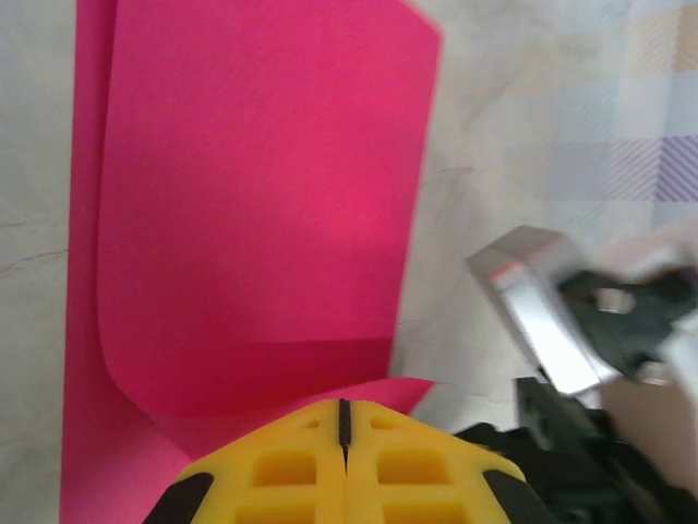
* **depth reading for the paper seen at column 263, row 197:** 10.7 cm
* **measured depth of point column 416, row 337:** 16.7 cm
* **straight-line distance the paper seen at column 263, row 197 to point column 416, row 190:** 6.7 cm
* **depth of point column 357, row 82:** 12.6 cm
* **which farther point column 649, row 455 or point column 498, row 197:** Point column 498, row 197
